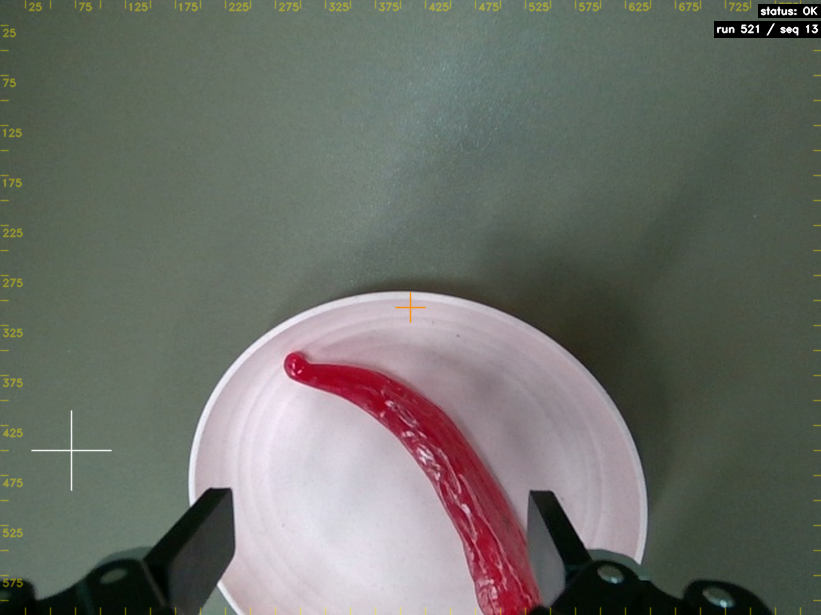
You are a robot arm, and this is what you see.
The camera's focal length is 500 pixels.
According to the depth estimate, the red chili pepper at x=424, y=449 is 21 centimetres from the camera.
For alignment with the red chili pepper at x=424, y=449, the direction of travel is right.
